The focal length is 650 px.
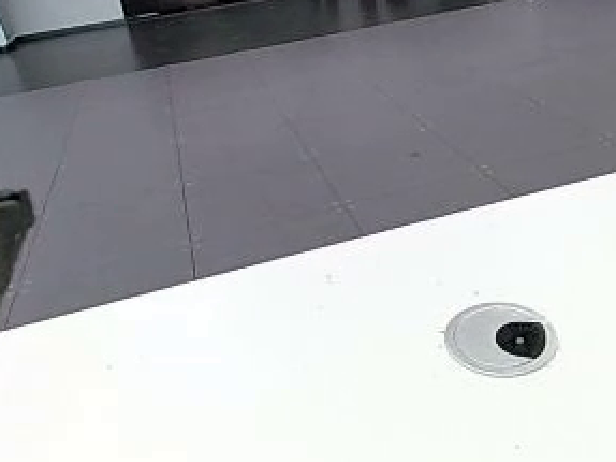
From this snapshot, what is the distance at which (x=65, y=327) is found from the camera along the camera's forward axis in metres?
0.463

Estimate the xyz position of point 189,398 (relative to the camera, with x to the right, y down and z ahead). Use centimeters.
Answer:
(-6.4, 9.2, 37.5)

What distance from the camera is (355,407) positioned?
345 mm

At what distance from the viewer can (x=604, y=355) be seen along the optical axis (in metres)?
0.342

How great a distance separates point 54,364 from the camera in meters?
0.428

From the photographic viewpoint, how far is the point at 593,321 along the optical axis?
0.369 m

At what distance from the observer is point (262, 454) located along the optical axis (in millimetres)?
327

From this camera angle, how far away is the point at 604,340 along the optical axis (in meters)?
0.352

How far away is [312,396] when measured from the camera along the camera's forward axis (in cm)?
35.8

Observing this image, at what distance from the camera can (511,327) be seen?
14.84 inches
